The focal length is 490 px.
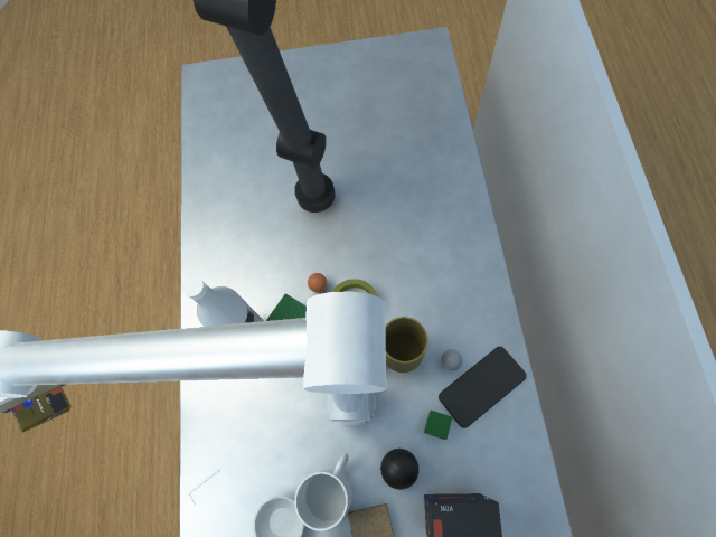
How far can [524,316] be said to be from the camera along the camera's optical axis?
1391 millimetres

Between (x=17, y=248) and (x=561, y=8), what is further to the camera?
(x=17, y=248)

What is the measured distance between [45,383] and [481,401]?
2.256 feet

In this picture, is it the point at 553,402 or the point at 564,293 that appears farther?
the point at 553,402

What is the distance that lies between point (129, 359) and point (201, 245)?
1.967 ft

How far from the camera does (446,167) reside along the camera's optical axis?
3.573ft

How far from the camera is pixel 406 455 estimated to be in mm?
836

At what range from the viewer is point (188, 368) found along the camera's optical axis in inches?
18.00

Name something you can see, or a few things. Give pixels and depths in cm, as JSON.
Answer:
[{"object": "phone", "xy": [481, 387], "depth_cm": 91.4}, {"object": "box", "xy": [462, 516], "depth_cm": 71.0}, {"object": "ball", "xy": [399, 469], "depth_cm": 82.0}]

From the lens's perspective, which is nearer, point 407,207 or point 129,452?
point 407,207

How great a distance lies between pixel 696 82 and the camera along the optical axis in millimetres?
2029

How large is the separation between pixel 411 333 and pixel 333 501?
0.332 m

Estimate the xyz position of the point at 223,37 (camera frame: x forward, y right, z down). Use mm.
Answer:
(2269, -622, -1066)

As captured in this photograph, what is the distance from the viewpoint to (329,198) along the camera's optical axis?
3.424 ft

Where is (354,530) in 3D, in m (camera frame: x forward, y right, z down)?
(0.833, -0.007, 0.444)

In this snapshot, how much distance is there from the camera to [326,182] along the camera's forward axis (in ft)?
3.457

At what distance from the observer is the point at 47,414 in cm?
79.0

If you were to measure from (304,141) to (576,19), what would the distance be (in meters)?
0.528
